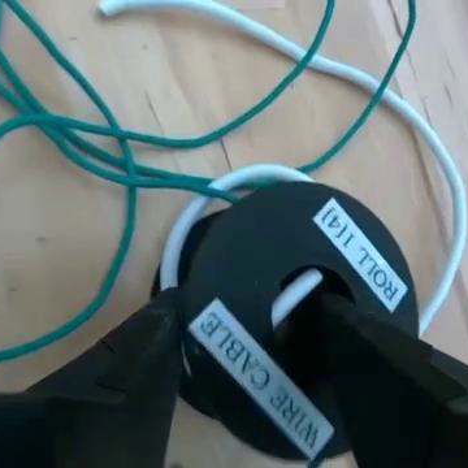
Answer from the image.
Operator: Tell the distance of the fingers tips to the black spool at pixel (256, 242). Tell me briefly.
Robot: 0.8 inches.
